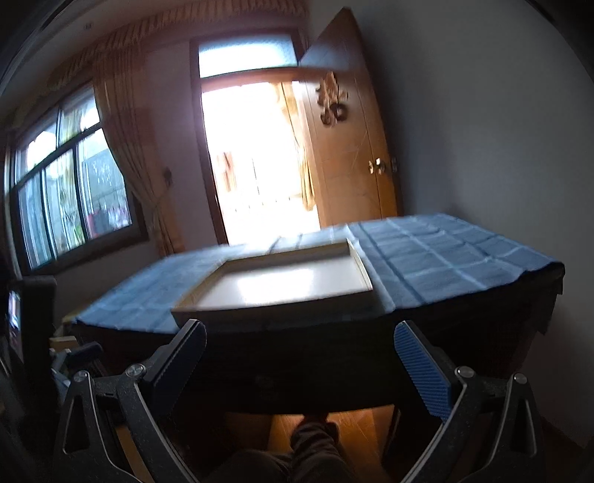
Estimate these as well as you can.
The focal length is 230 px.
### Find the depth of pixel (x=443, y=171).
Roughly 665 millimeters from the viewpoint.

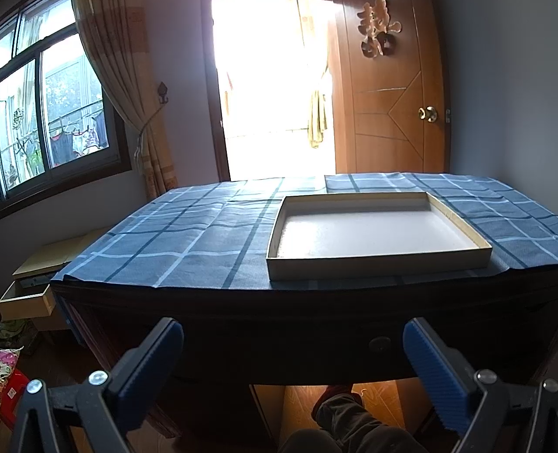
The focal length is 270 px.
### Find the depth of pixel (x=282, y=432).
Roughly 681 millimeters from the viewpoint.

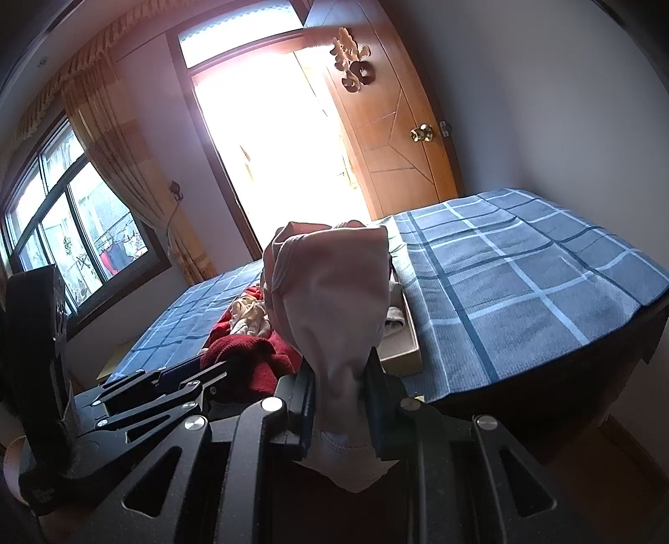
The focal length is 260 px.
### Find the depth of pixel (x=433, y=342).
Roughly 245 millimeters from the viewpoint.

